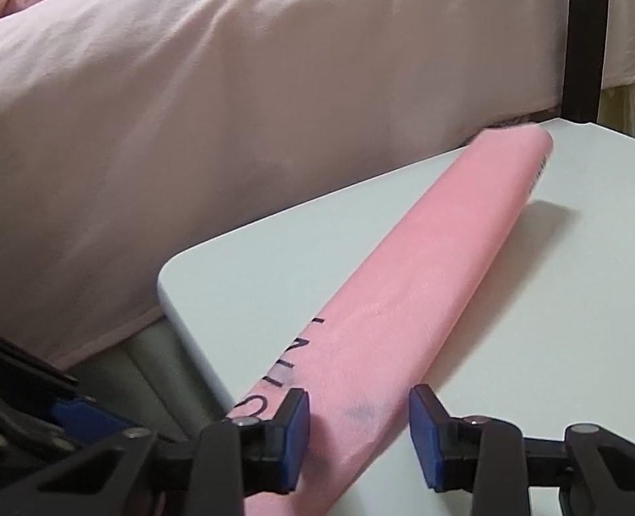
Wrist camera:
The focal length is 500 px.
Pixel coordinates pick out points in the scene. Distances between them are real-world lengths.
Tell me the distance between the spot at pixel (110, 459) and the spot at pixel (158, 269).
approximately 22.6 cm
Can you tell if the spot at pixel (436, 27) is closer to the camera than the spot at pixel (110, 459)? (Y/N)
N
What's the camera's distance to the spot at pixel (76, 263)?
approximately 27.5 cm
Looking at this photo, what's the depth of the spot at pixel (158, 269)?
approximately 29.4 cm
